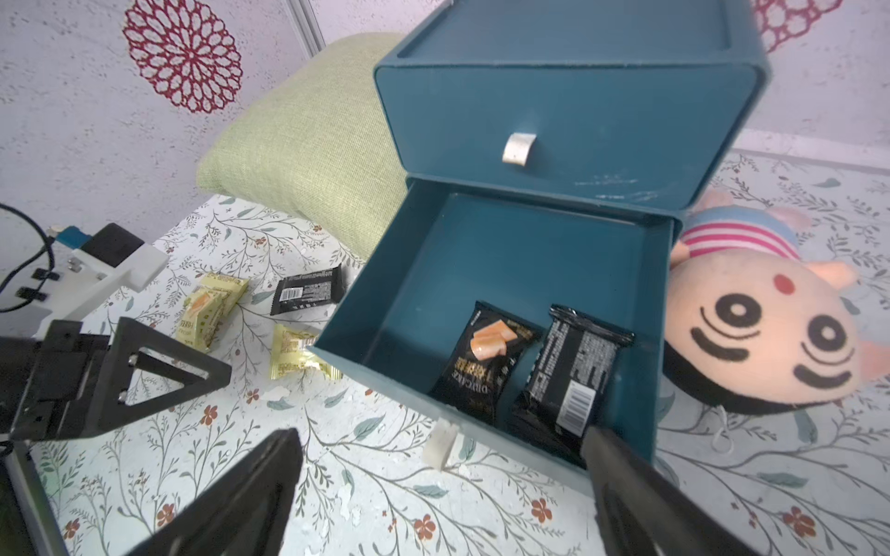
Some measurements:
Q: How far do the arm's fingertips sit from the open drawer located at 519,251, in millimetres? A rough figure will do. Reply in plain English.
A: Distance is 196 millimetres.
